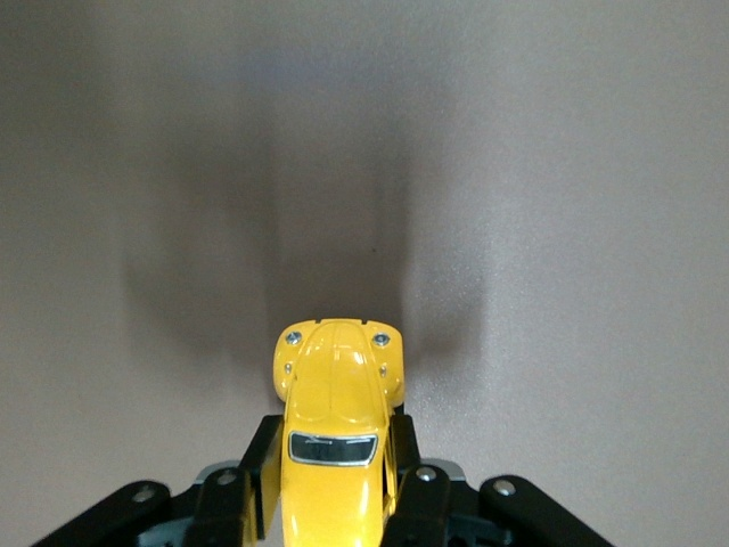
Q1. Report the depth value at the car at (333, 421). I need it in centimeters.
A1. about 13.8 cm

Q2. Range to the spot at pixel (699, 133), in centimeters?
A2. about 15.8 cm

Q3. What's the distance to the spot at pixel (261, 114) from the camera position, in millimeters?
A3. about 163 mm

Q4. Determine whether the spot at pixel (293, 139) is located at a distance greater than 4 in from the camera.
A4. yes

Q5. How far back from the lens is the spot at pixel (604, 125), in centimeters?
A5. about 15.9 cm

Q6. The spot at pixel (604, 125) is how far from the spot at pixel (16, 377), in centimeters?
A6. about 25.3 cm

